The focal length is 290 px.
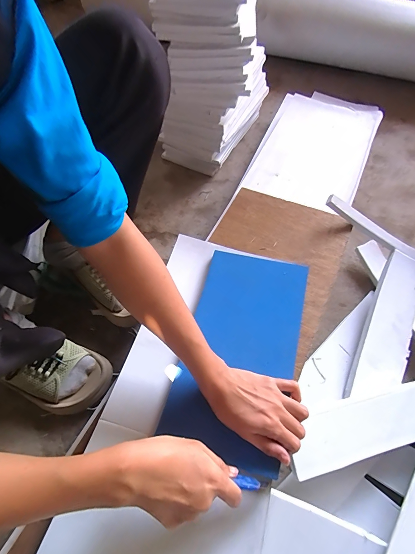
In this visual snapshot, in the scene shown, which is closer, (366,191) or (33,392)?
(33,392)

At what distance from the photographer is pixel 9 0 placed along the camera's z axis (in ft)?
0.513

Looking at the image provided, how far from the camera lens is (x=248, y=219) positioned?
0.550 m

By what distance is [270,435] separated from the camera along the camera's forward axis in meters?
0.326

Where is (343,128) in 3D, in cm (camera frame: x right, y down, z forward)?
(32.8, -35.9, 70.2)

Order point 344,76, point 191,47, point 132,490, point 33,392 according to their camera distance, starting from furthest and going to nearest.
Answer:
point 344,76 > point 191,47 > point 33,392 > point 132,490

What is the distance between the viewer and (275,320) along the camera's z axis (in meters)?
0.418

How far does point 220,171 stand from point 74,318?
19.04 inches

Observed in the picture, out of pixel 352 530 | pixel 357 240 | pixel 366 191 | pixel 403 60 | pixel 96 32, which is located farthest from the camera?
pixel 403 60

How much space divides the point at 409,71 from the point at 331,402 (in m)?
0.978

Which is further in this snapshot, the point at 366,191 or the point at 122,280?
the point at 366,191

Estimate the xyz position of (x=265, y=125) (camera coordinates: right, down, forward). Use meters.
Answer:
(0.162, -0.423, 0.815)

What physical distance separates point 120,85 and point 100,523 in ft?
1.586

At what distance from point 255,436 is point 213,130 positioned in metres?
0.587

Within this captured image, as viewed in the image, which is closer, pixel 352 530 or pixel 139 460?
pixel 139 460

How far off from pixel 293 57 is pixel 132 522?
4.075 ft

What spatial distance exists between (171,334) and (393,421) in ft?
1.102

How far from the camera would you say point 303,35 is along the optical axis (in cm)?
91.1

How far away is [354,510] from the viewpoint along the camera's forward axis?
39.3 centimetres

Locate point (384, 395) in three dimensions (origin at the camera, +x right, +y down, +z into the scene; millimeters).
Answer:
(257, 172, 424)

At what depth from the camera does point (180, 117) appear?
25.30 inches

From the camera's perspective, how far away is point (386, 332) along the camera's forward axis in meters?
0.492

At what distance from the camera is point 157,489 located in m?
0.253
